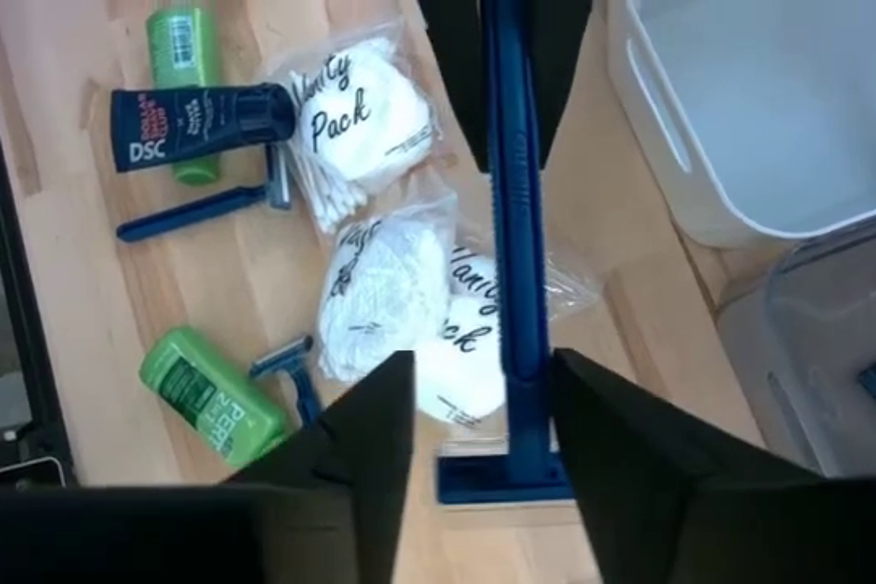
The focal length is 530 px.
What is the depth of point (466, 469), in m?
0.11
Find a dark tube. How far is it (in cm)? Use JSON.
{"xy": [190, 122], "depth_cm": 27.4}
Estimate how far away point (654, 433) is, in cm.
7.2
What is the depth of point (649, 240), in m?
0.26
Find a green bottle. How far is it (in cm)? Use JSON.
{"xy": [193, 378], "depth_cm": 27.1}
